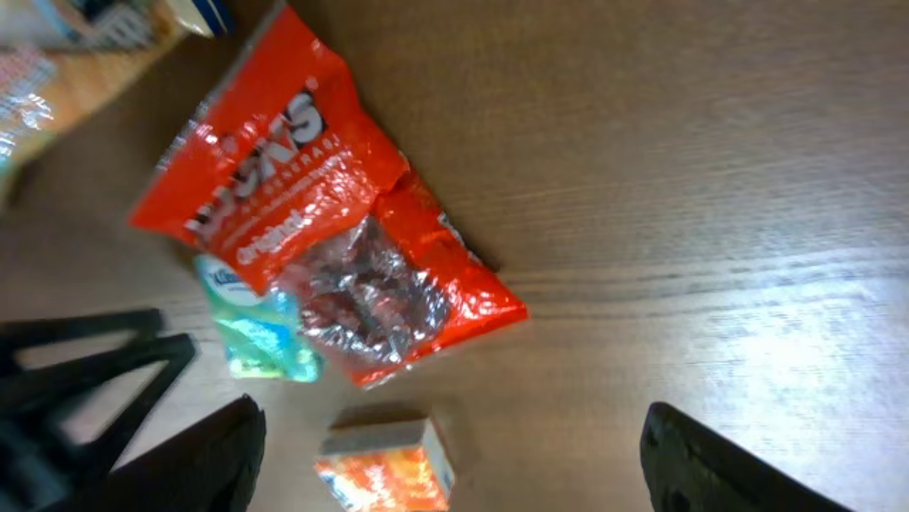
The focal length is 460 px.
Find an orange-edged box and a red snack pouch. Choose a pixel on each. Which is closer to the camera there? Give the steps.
Orange-edged box: at (384, 467), depth ≈ 26.8 cm
Red snack pouch: at (289, 191), depth ≈ 17.8 cm
Depths: 17.8 < 26.8
Answer: red snack pouch
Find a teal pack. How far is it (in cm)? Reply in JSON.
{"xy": [266, 349], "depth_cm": 24.7}
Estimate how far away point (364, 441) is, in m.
0.278
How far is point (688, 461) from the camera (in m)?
0.076
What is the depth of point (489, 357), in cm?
25.3
